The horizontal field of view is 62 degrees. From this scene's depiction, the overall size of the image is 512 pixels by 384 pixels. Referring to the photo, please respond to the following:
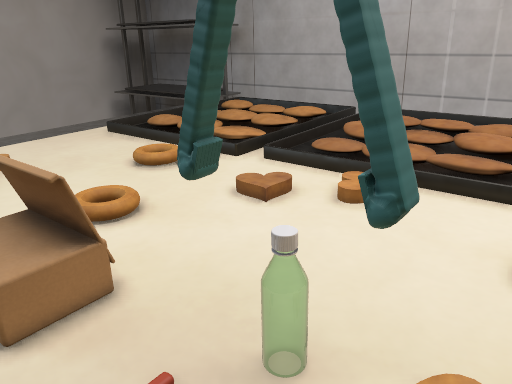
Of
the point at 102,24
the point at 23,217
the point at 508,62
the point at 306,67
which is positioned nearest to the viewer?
the point at 23,217

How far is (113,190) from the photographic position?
3.215 feet

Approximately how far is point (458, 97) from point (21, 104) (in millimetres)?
2818

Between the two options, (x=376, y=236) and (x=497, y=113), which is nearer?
(x=376, y=236)

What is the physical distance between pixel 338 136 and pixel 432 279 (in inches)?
38.75

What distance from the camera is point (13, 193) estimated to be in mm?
1074

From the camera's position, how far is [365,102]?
0.309 meters

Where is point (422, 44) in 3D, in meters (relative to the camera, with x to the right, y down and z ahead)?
(0.914, -0.810, 2.323)

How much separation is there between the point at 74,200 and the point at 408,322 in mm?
471

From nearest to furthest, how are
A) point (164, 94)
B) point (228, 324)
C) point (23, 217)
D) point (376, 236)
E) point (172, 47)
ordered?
point (228, 324)
point (23, 217)
point (376, 236)
point (164, 94)
point (172, 47)

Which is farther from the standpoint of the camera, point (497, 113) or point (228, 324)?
point (497, 113)

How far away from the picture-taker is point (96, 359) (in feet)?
1.670

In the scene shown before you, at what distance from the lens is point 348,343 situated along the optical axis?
20.67 inches

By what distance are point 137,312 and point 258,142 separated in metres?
0.918

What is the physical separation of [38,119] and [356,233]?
2.934 metres

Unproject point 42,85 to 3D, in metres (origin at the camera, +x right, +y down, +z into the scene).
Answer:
(-1.537, -0.767, 3.047)

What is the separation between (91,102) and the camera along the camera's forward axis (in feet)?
11.055

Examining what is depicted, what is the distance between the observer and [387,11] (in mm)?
2387

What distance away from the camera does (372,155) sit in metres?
0.318

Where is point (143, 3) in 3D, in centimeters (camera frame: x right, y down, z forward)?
(-94.7, -158.7, 356.2)

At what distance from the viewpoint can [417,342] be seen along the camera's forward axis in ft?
1.718

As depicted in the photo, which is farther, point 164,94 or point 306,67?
point 164,94

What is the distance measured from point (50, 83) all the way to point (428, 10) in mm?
2565
